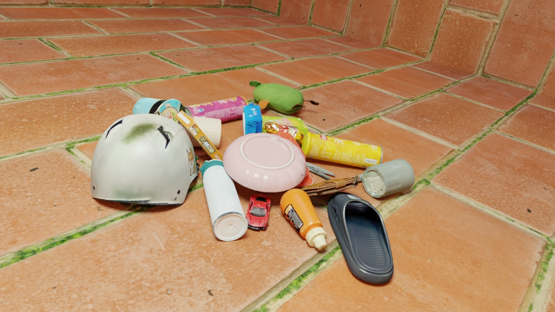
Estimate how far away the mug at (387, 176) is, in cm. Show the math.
Opposite edges: (363, 185), (414, 171)
Actual size parallel to the image plane ≈ 13.4 cm
Size in pixels = √((414 − 363)² + (185 − 171)²) = 53 px
Focal length ≈ 400 px
Distance from the camera = focal length × actual size ÷ size in pixels = 400 × 13.4 ÷ 53 = 101.1 cm
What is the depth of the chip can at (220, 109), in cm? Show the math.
Opposite edges: (191, 114), (247, 103)
Actual size parallel to the image plane ≈ 17.5 cm
Size in pixels = √((247 − 191)² + (114 − 103)²) = 57 px
Distance from the camera = focal length × actual size ÷ size in pixels = 400 × 17.5 ÷ 57 = 122.8 cm
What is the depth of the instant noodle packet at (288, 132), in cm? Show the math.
Opposite edges: (265, 123), (302, 138)
Actual size parallel to the image plane ≈ 11.7 cm
Size in pixels = √((302 − 265)² + (138 − 123)²) = 40 px
Distance from the camera = focal length × actual size ÷ size in pixels = 400 × 11.7 ÷ 40 = 117.0 cm
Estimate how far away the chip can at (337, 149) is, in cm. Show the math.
Opposite edges: (302, 143), (382, 160)
Actual size parallel to the image plane ≈ 22.4 cm
Size in pixels = √((382 − 302)² + (160 − 143)²) = 82 px
Distance from the camera = focal length × actual size ÷ size in pixels = 400 × 22.4 ÷ 82 = 109.3 cm
